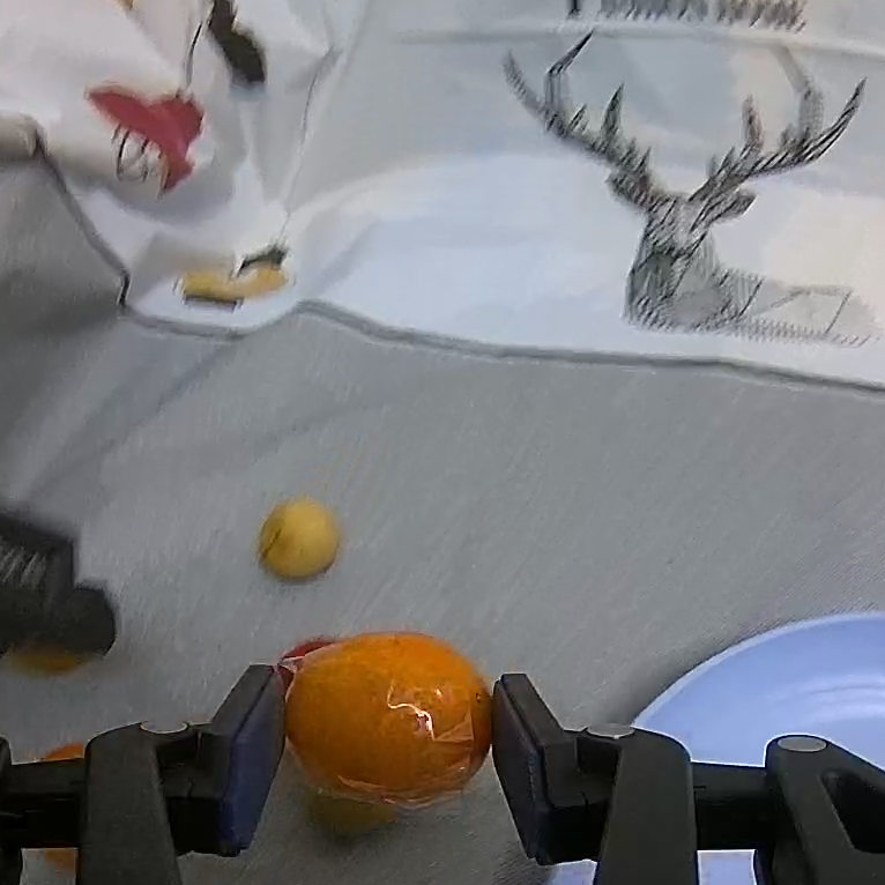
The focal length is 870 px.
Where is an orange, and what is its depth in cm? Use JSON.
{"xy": [387, 712], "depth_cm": 13.1}
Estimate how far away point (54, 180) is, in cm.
35.1
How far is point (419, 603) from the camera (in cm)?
28.9
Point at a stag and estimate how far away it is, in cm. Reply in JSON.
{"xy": [683, 284], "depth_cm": 40.1}
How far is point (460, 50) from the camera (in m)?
0.428
